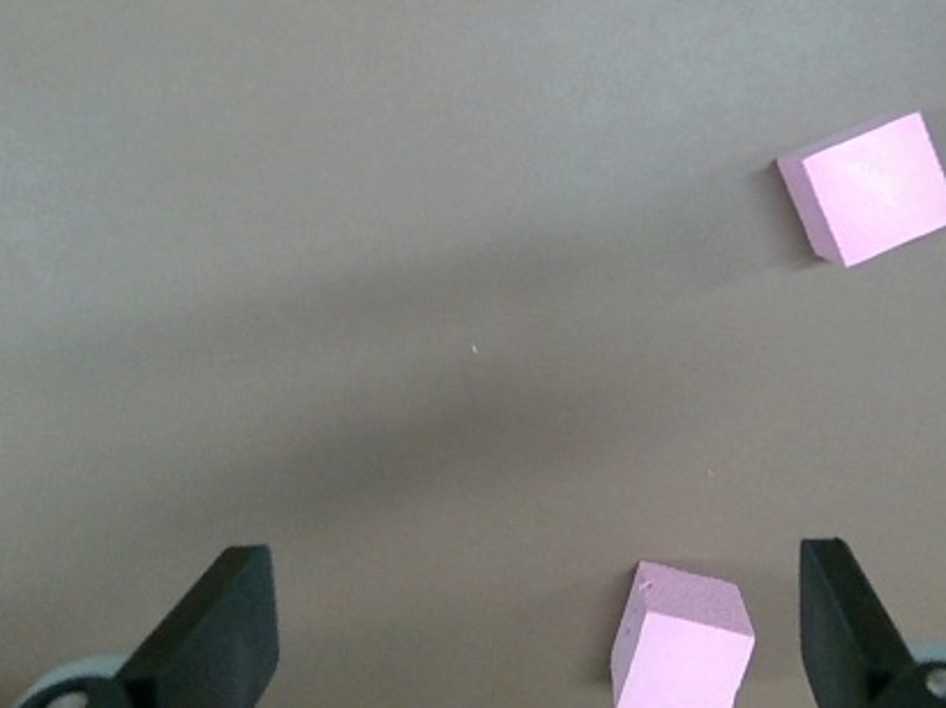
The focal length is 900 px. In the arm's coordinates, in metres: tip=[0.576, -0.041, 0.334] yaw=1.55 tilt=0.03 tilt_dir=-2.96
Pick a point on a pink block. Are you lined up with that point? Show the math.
Pink block: pixel (686, 651)
Going straight down, the gripper lands at: (576, 280)
Error right in the picture ≈ 0.055 m
Error up in the picture ≈ -0.187 m
Picture right, in the arm's axes = (cos(yaw), sin(yaw)) = (cos(1.55), sin(1.55)) = (0.021, 1.000)
Picture up, in the arm's axes = (-sin(yaw), cos(yaw)) = (-1.000, 0.021)
Move = error right × picture right + error up × picture up = 0.055 × (0.021, 1.000) + (-0.187) × (-1.000, 0.021) = (0.188, 0.051) m
Target = tip + move = (0.576, -0.041) + (0.188, 0.051) = (0.764, 0.010) m
Length of the move = √(0.188² + 0.051²) = 0.195 m
Lined up (within 0.02 m)? 0.195 ≥ 0.02, so no
